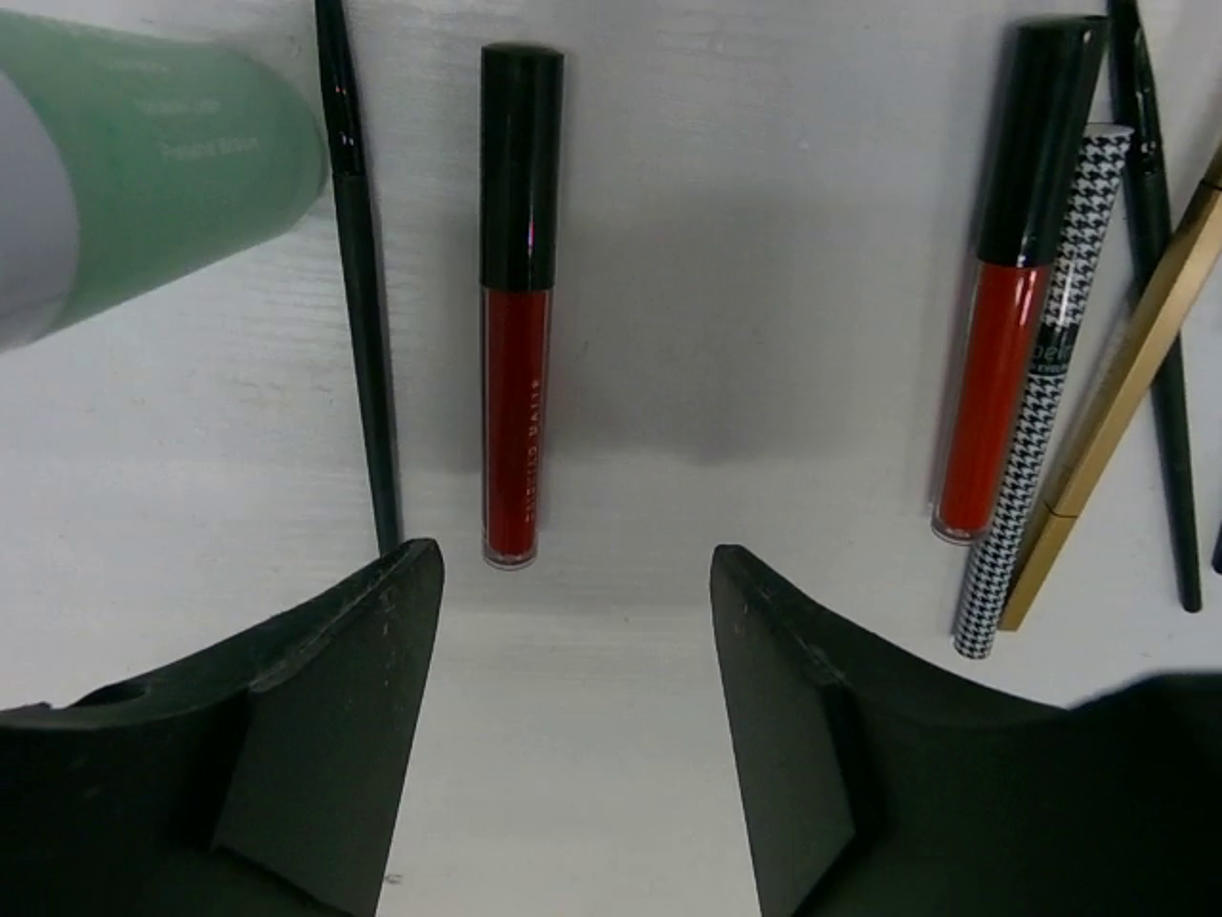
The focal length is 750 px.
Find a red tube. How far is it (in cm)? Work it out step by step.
Position in the image: (1007, 310)
Endpoints: (961, 395), (1017, 408)
Size in pixels = √((1017 − 961)² + (408 − 395)²) = 57 px
Physical size ≈ 1.1 cm
Distance = focal length × physical size ÷ size in pixels = 750 × 1.1 ÷ 57 = 14.5 cm
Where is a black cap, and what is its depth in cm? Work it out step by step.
Position in the image: (524, 75)
Endpoints: (522, 44), (522, 291)
Size in pixels = 291 − 44 = 247 px
Physical size ≈ 3.8 cm
Distance = focal length × physical size ÷ size in pixels = 750 × 3.8 ÷ 247 = 11.5 cm
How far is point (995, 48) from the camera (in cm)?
12.4
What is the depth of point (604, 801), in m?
0.24
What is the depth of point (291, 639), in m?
0.09
